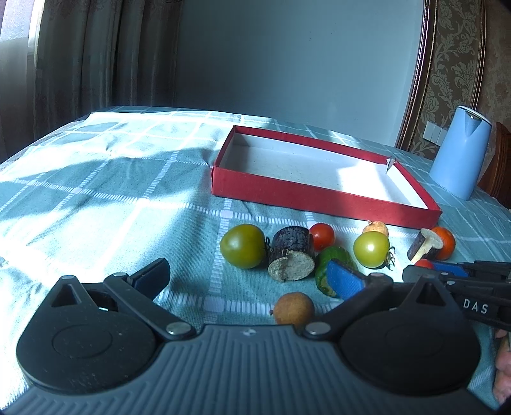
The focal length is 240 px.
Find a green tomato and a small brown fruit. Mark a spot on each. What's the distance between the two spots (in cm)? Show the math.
Green tomato: pixel (243, 245), depth ≈ 16.7 cm
Small brown fruit: pixel (294, 309), depth ≈ 12.9 cm
Difference across the image ≈ 4.4 cm
Depth difference = 16.7 - 12.9 = 3.8 cm
Straight-line distance = √(difference across the image² + depth difference²) = √(4.4² + 3.8²) = 5.8 cm
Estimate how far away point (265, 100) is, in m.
1.126
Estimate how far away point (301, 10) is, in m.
0.853
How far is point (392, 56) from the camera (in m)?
0.827
